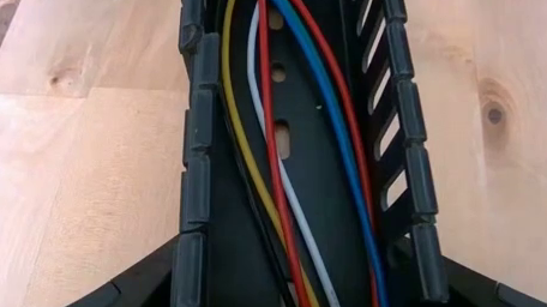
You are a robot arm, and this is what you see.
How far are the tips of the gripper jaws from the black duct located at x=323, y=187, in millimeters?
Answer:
21
